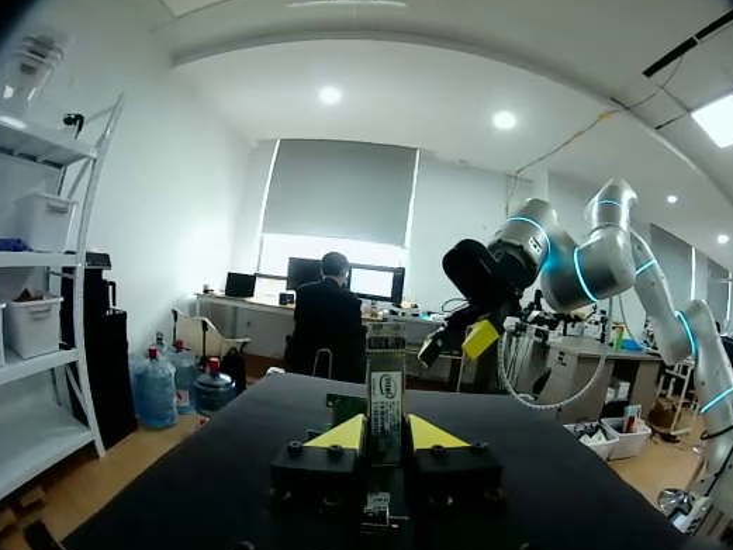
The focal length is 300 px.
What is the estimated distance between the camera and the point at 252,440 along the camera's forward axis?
1.222 ft

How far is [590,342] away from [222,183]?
3874 millimetres

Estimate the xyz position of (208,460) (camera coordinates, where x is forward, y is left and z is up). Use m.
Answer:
(0.295, 0.216, -0.238)

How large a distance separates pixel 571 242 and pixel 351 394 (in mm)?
547

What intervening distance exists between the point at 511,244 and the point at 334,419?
0.342 metres

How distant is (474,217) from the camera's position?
3.039 metres

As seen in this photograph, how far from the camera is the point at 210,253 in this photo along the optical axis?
2787mm

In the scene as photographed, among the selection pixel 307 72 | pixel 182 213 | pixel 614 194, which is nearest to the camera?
pixel 614 194

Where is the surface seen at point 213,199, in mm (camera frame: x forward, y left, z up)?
(2684, 1570, 808)

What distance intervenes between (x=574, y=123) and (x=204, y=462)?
9.189ft

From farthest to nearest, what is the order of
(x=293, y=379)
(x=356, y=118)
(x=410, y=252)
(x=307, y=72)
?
(x=410, y=252), (x=356, y=118), (x=307, y=72), (x=293, y=379)

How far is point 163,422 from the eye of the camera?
4.357 feet

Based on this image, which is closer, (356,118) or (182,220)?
(182,220)

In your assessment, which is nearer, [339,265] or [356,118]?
[339,265]

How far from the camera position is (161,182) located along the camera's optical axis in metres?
1.865

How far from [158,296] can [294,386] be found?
208.1 cm

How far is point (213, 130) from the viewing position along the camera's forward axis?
238.8 centimetres

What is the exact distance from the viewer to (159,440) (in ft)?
3.864

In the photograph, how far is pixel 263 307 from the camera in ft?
8.103

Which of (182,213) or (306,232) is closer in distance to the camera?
(182,213)

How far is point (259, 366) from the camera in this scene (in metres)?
2.889

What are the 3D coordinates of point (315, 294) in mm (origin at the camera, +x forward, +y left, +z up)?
(1915, 331, -125)

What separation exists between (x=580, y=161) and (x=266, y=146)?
355.0cm
